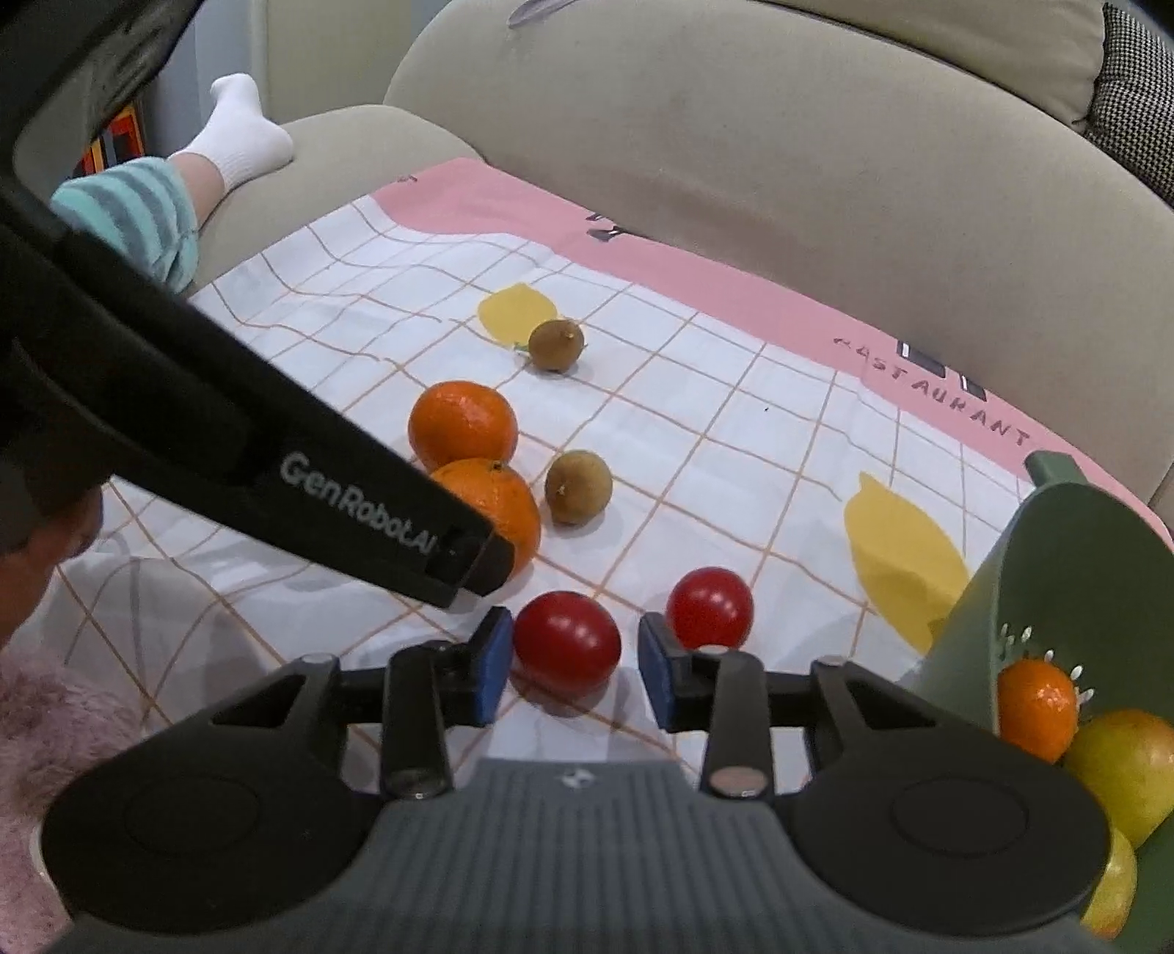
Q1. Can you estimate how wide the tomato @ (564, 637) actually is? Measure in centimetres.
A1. 2.9 cm

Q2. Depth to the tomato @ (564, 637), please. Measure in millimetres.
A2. 134 mm

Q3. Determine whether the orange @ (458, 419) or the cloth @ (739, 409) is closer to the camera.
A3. the orange

